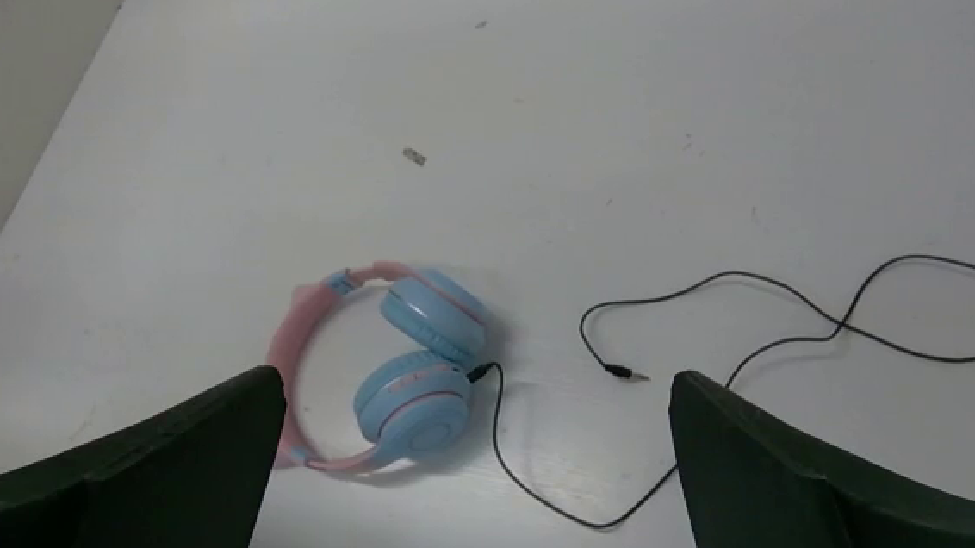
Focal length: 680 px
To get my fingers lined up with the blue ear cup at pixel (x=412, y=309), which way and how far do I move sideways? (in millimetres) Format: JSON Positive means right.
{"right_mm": -61}
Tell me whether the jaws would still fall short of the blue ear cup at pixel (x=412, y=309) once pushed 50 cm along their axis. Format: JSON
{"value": false}
